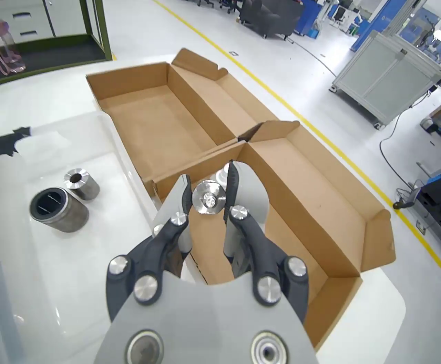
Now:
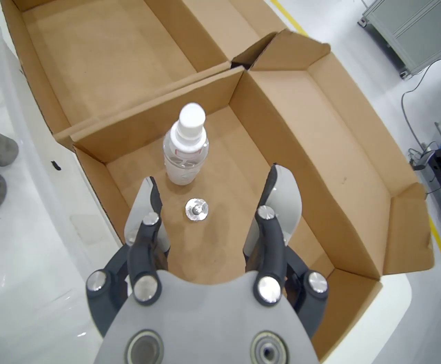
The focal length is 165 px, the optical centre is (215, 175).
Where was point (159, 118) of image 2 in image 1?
[196, 171]
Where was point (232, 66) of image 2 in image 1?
[238, 140]
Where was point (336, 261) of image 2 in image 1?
[328, 270]
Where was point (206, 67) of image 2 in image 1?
[222, 139]
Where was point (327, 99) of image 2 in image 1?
[302, 154]
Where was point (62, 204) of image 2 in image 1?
[128, 227]
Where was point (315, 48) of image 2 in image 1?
[288, 125]
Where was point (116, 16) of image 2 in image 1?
[162, 108]
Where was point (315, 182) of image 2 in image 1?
[298, 207]
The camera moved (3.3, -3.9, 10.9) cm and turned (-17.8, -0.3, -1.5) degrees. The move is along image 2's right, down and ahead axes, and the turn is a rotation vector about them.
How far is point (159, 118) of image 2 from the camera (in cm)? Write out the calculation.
Same point in image 1: (196, 171)
Lens distortion: small
Corrected for the turn = (196, 171) rotated by (17.8, 0.3, 1.5) degrees = (197, 117)
Disparity in x = 197 − 159 = 38 px
Pixels from centre = 197 − 215 = -18 px
Depth = (focal length × move right − pixels from centre × move ahead) ÷ disparity = (165 × 3.3 − (-18) × 10.9) ÷ 38 = (544.5 − (-196.2)) ÷ 38 = 740.7 ÷ 38 = 19.5 cm
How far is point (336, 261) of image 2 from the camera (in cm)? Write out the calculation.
Same point in image 1: (328, 270)
Lens distortion: too large to triangulate
Depth by eye ≈ 23.4 cm
